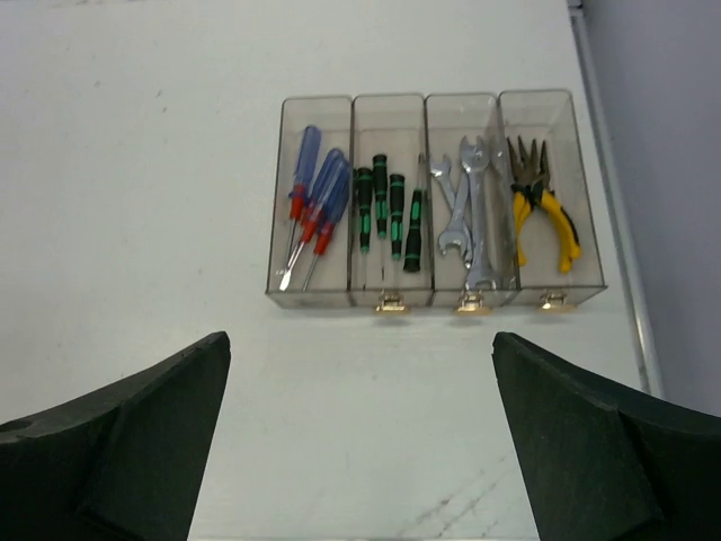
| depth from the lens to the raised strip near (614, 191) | 520mm. |
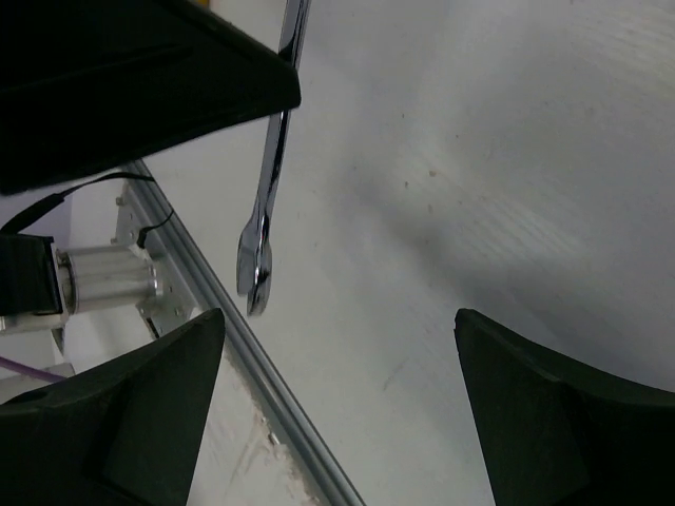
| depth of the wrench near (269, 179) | 174mm. |
